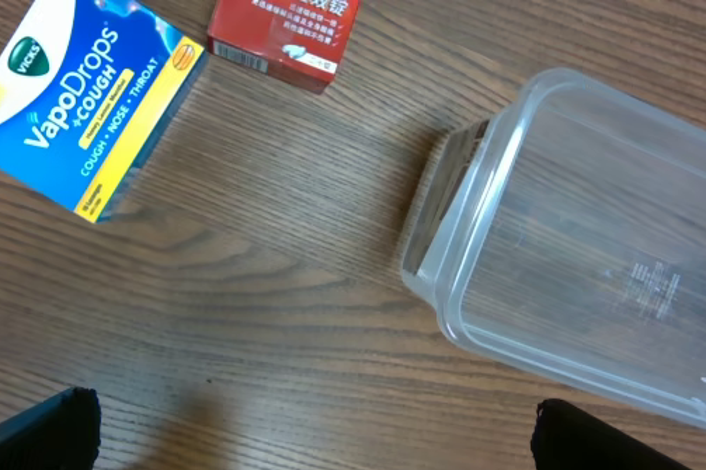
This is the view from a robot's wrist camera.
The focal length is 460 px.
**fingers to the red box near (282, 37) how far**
21.2 cm

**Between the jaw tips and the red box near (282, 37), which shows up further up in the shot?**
the red box near (282, 37)

